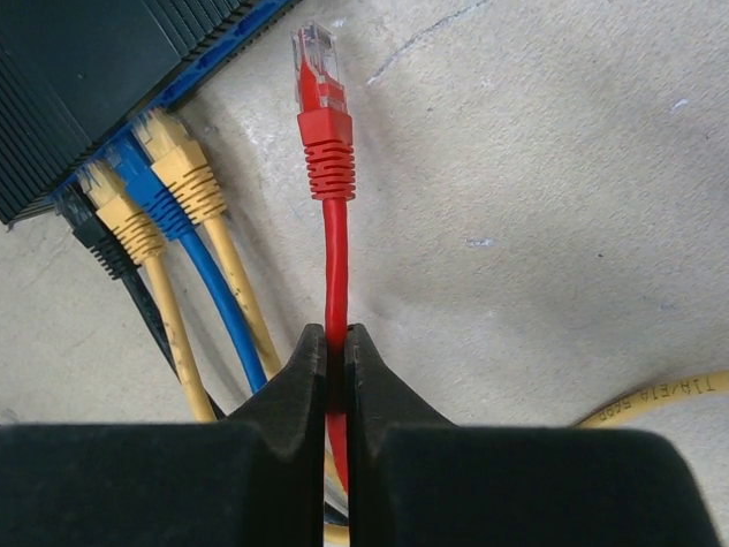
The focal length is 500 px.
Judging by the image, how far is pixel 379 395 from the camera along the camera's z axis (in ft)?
0.29

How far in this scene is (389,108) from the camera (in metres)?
0.14

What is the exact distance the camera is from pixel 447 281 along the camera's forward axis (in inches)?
6.22

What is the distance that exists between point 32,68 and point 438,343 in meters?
0.14

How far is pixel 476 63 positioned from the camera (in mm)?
131

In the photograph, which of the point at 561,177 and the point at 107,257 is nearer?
the point at 561,177

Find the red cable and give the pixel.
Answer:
[336, 263]

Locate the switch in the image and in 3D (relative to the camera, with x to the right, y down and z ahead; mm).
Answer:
[63, 66], at (-81, -56, 130)

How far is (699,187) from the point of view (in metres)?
0.13

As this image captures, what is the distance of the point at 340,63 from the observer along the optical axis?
13.9cm

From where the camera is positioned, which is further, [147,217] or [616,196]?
[147,217]

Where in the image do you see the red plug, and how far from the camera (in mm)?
(320, 114), 118 mm

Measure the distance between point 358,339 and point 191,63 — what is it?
0.270 ft

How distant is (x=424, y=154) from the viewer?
14.4 centimetres

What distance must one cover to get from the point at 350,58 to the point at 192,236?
71 mm

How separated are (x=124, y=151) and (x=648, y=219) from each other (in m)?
0.15

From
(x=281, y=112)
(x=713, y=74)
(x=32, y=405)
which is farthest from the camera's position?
(x=32, y=405)

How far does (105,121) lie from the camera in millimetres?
134

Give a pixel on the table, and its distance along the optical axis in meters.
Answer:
[594,171], 0.135 meters

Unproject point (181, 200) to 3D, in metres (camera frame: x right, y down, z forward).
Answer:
(-0.056, -0.022, 0.150)

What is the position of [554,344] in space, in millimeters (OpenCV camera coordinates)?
(59, 22, 158)
